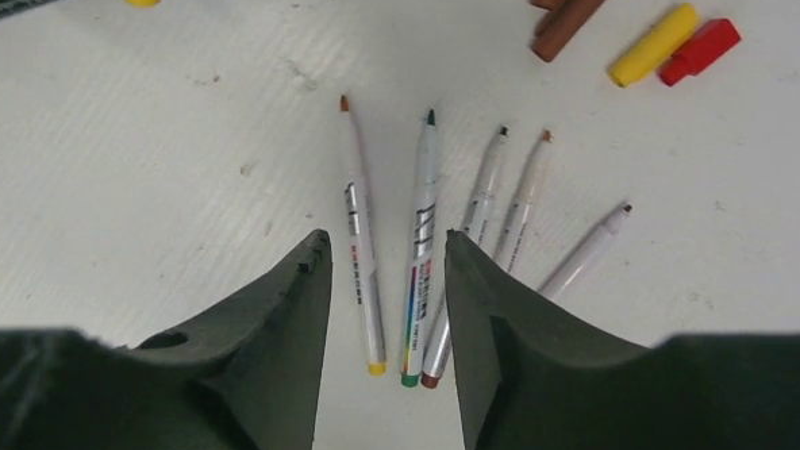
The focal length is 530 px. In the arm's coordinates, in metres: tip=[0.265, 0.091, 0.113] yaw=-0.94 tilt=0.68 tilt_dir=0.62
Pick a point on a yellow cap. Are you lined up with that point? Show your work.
Yellow cap: pixel (676, 30)
Going straight down, the gripper lands at: (387, 176)
Error right in the image ≈ 0.123 m
Error up in the image ≈ 0.066 m
Image right, in the arm's axes = (cos(yaw), sin(yaw)) = (cos(-0.94), sin(-0.94)) = (0.590, -0.808)
Image up, in the arm's axes = (-sin(yaw), cos(yaw)) = (0.808, 0.590)
Move = error right * image right + error up * image up = 0.123 * (0.590, -0.808) + 0.066 * (0.808, 0.590) = (0.126, -0.060) m
New position = tip + move = (0.265, 0.091) + (0.126, -0.060) = (0.391, 0.031) m
Length of the move = sqrt(0.126^2 + (-0.060)^2) = 0.140 m
Lined up (within 0.02 m)? 0.140 >= 0.02, so no
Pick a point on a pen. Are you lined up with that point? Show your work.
Pen: pixel (357, 185)
Going straight down, the gripper lands at: (387, 176)
Error right in the image ≈ -0.014 m
Error up in the image ≈ -0.004 m
Image right, in the arm's axes = (cos(yaw), sin(yaw)) = (cos(-0.94), sin(-0.94)) = (0.590, -0.808)
Image up, in the arm's axes = (-sin(yaw), cos(yaw)) = (0.808, 0.590)
Move = error right * image right + error up * image up = -0.014 * (0.590, -0.808) + (-0.004) * (0.808, 0.590) = (-0.011, 0.009) m
New position = tip + move = (0.265, 0.091) + (-0.011, 0.009) = (0.254, 0.100) m
Length of the move = sqrt((-0.011)^2 + 0.009^2) = 0.014 m
Lined up (within 0.02 m)? 0.014 < 0.02, so yes
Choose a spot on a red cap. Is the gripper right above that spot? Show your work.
Red cap: pixel (718, 37)
Going straight down, the gripper lands at: (387, 176)
Error right in the image ≈ 0.140 m
Error up in the image ≈ 0.063 m
Image right, in the arm's axes = (cos(yaw), sin(yaw)) = (cos(-0.94), sin(-0.94)) = (0.590, -0.808)
Image up, in the arm's axes = (-sin(yaw), cos(yaw)) = (0.808, 0.590)
Move = error right * image right + error up * image up = 0.140 * (0.590, -0.808) + 0.063 * (0.808, 0.590) = (0.134, -0.076) m
New position = tip + move = (0.265, 0.091) + (0.134, -0.076) = (0.399, 0.015) m
Length of the move = sqrt(0.134^2 + (-0.076)^2) = 0.154 m
Lined up (within 0.02 m)? 0.154 >= 0.02, so no
